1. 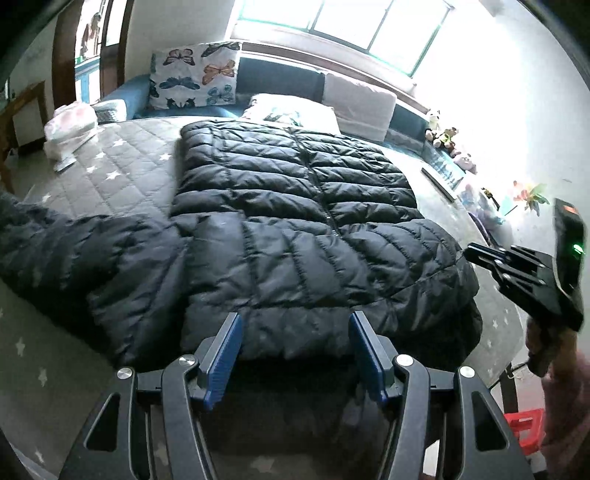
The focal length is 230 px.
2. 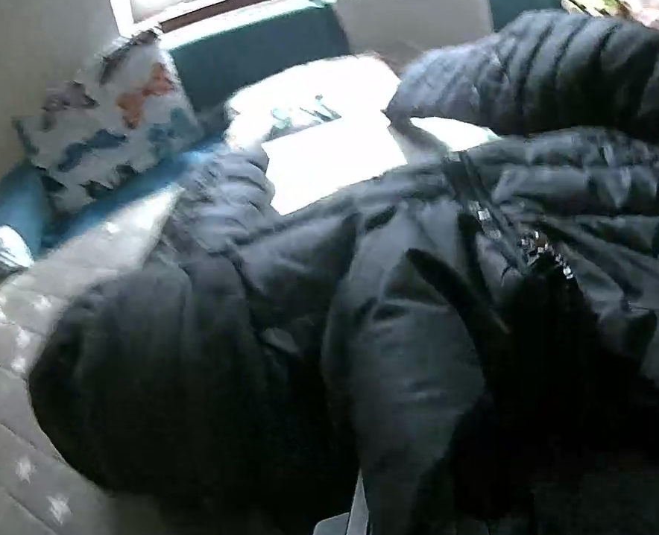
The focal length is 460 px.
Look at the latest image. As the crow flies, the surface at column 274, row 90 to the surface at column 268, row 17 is 16.0in.
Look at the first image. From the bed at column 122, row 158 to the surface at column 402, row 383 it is 20.8in.
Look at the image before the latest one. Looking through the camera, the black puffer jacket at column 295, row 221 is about 11.7in away.
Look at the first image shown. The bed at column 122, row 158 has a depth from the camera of 12.8in.
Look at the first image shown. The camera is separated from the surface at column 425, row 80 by 72.8in.
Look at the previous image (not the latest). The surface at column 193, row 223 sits 8.9in from the camera.
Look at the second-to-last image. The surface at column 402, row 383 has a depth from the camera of 2.6in.
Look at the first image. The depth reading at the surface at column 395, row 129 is 70.8in.
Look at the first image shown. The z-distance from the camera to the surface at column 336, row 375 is 7.6in.
